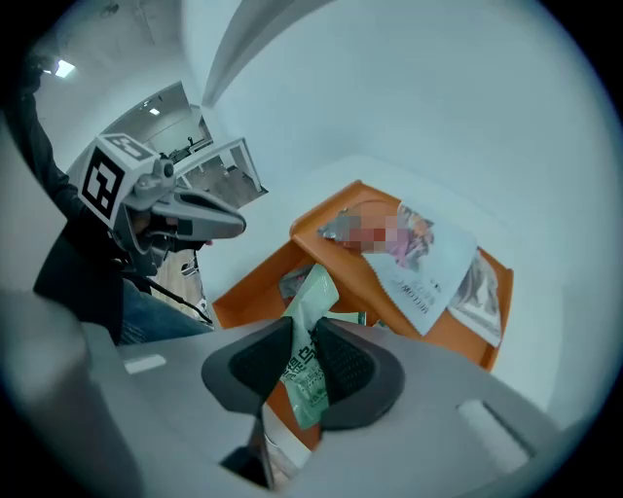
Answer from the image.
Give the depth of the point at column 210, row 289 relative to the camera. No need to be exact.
231 mm
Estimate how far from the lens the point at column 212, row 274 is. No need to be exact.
252 mm
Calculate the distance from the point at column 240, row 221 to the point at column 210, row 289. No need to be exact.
158 mm
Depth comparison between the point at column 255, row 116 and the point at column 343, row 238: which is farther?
The point at column 255, row 116
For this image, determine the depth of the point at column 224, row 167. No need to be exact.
3083 mm
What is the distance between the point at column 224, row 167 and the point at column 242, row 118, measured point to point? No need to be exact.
2494 mm
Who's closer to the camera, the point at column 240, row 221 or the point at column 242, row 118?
The point at column 240, row 221
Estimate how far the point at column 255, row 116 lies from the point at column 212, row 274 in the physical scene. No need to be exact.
1311 mm
